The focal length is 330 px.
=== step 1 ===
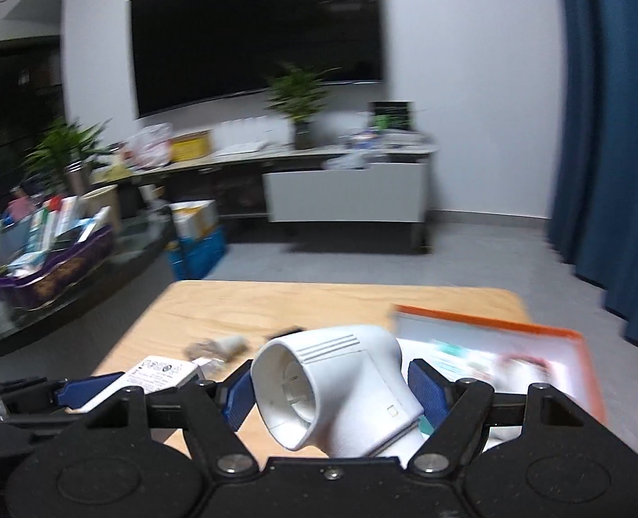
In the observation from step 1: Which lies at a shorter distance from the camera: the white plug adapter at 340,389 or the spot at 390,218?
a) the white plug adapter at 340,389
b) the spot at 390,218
a
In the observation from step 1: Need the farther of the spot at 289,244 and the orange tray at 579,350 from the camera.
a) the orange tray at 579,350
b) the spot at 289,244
b
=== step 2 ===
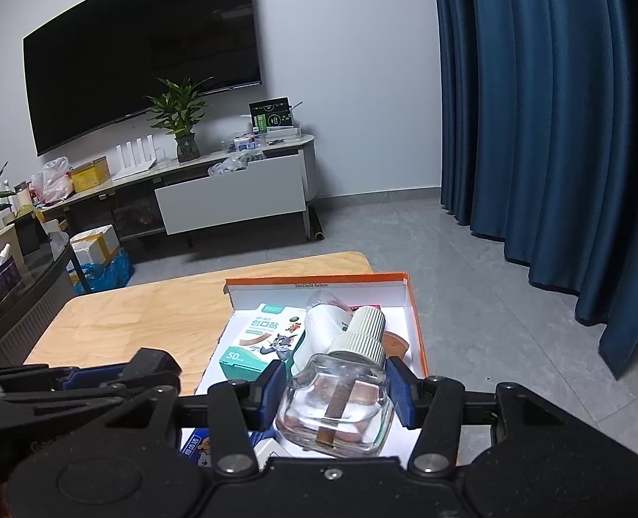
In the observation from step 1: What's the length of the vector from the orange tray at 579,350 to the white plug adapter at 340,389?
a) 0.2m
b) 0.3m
b
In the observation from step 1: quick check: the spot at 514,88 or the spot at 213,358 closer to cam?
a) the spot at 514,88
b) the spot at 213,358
b
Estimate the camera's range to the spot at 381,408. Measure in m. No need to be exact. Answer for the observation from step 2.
0.1m
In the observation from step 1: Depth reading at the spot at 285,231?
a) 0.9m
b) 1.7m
b
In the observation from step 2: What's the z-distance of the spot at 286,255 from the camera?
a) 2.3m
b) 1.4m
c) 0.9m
b
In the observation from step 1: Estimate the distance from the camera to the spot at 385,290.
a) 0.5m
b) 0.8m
a
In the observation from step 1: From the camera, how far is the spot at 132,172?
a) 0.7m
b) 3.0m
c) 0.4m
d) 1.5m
d
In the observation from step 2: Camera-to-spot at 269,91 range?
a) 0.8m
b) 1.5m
b
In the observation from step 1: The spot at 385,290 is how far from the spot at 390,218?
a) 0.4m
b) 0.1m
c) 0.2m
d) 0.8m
d
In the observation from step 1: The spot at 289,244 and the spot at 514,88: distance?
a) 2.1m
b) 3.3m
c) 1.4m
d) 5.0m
c
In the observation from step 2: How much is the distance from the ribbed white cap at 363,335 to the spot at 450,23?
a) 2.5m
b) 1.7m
b
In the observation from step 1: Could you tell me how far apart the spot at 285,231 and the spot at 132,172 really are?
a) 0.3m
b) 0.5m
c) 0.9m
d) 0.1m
c
